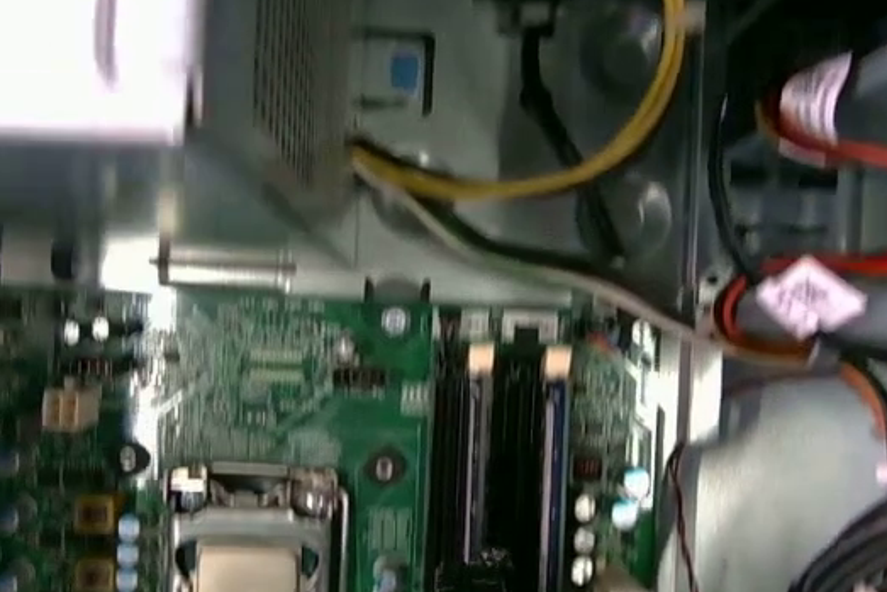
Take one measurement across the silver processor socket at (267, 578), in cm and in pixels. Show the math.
Actual size ≈ 4.9 cm
Opposite edges: (171, 577), (344, 579)
Apparent size = √((344 - 171)² + (579 - 577)²) = 173 px
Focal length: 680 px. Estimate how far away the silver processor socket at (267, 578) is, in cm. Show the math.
Distance = focal length · actual size / apparent size = 680 · 4.9 / 173 = 19.3 cm
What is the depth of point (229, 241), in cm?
14.2
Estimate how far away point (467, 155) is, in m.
0.209
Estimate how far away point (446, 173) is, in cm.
20.9
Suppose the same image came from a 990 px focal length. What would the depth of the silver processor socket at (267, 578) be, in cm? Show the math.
Distance = focal length · actual size / apparent size = 990 · 4.9 / 173 = 28.0 cm
